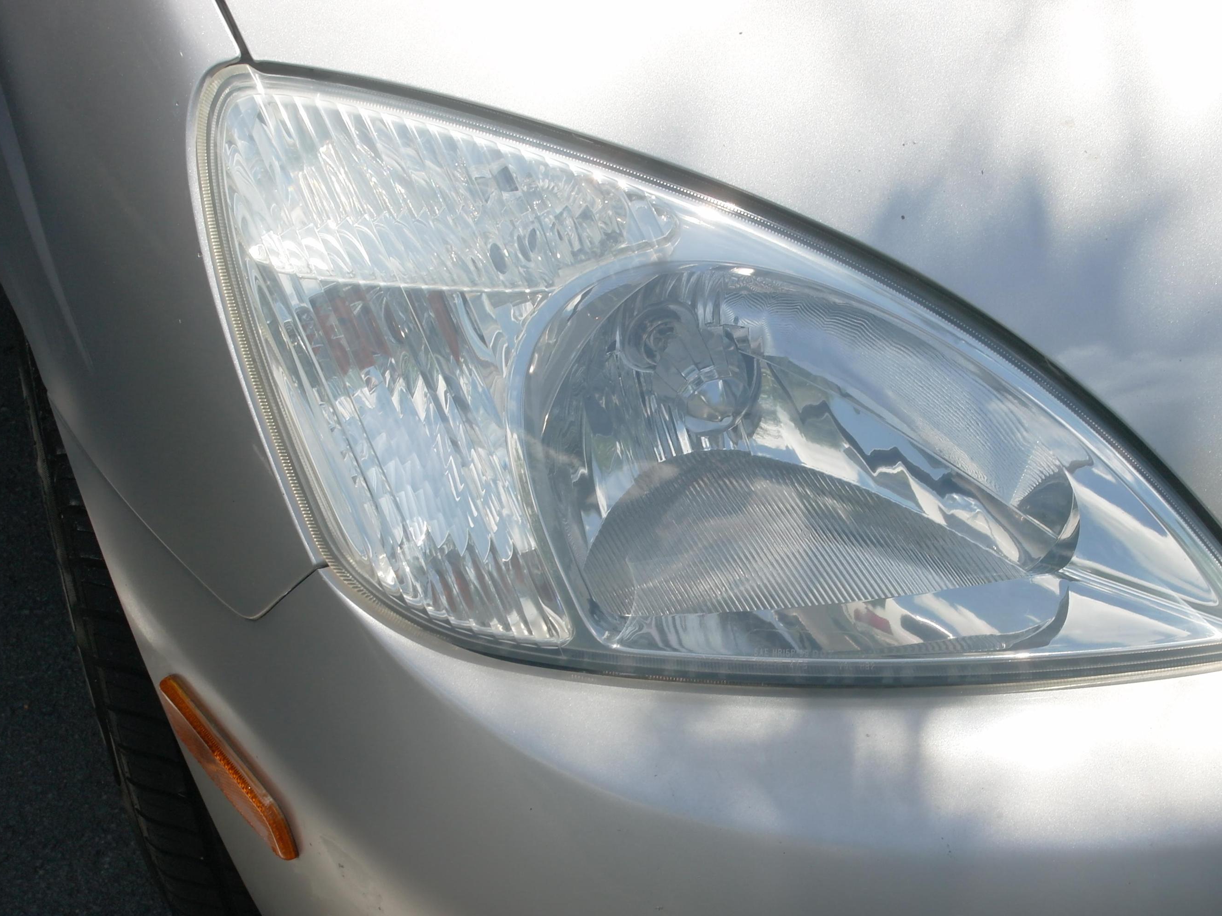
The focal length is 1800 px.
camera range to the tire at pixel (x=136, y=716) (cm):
96.8
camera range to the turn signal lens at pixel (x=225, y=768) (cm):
78.6
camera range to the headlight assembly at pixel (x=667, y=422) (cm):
74.3
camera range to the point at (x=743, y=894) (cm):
68.8
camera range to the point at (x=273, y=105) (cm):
72.7
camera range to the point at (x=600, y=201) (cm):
74.0
